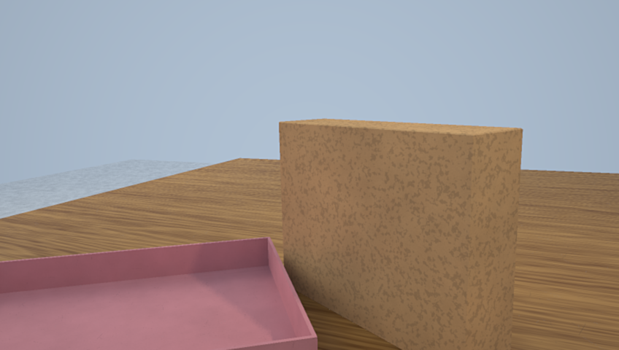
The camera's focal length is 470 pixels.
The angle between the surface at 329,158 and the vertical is 0°.
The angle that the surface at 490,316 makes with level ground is 90°.
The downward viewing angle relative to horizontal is 10°.
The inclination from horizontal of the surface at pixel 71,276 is 90°.
